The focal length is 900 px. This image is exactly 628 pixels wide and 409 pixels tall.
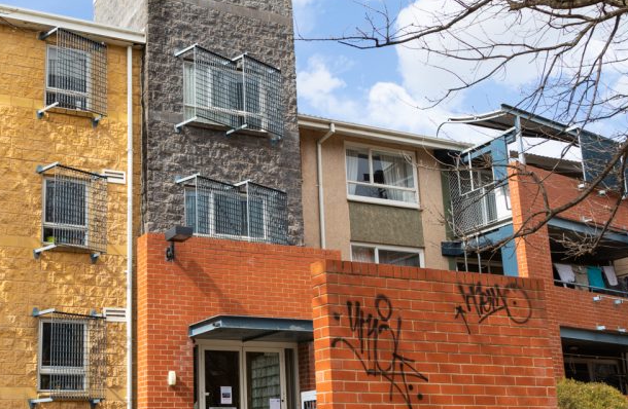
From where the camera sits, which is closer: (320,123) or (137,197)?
(137,197)

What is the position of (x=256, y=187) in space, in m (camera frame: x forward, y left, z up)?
(17.90, 1.15, 0.34)

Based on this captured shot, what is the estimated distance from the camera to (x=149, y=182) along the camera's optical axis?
55.5 ft

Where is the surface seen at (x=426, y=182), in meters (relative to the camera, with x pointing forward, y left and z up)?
(23.81, -2.88, 0.57)

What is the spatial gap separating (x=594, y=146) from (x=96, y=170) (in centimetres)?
976

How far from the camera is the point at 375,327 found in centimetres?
904

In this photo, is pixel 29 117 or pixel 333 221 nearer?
pixel 29 117

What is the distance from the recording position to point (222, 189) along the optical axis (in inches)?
685

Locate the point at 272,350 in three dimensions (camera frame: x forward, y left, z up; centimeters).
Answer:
(1721, 81, -282)

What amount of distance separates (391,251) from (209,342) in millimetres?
6853

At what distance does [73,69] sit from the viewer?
1696 centimetres

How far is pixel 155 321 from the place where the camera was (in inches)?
617

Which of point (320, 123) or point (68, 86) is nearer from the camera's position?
point (68, 86)

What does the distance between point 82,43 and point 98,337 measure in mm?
5751

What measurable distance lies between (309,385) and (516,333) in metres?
7.66

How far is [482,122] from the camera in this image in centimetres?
2404

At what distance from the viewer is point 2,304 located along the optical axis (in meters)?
14.9

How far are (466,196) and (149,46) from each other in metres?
11.0

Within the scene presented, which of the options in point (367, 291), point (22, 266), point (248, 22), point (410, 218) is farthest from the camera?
point (410, 218)

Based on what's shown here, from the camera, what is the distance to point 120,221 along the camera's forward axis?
1656cm

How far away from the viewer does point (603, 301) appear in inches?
1005

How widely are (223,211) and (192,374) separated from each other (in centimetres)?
327

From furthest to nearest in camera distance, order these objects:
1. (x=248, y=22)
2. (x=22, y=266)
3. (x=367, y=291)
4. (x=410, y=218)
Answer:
(x=410, y=218), (x=248, y=22), (x=22, y=266), (x=367, y=291)
